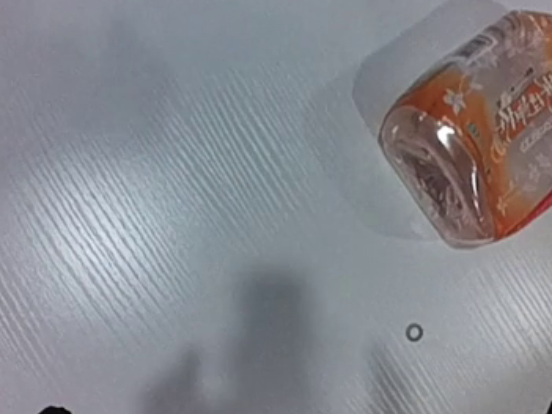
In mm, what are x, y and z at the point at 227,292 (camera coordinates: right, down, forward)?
(-29, 50, 315)

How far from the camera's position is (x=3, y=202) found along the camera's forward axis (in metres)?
0.299

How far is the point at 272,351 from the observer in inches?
12.42

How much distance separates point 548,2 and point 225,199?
30.4 cm

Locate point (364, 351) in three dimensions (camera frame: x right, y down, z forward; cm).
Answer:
(5.4, 9.0, 32.4)

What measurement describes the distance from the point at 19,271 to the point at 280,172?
17.0cm

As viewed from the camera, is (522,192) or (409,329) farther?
(409,329)

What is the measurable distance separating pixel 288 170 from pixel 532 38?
0.180 metres

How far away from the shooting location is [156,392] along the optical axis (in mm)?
302

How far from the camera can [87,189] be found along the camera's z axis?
1.010 ft

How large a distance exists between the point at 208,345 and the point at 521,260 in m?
0.218

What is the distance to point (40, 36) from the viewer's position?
0.311 meters

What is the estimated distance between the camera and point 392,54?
1.142ft

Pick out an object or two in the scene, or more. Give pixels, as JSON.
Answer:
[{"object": "small ring", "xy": [414, 331]}]

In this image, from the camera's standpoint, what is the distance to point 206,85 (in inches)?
12.82

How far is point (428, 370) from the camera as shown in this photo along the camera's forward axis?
33.0cm
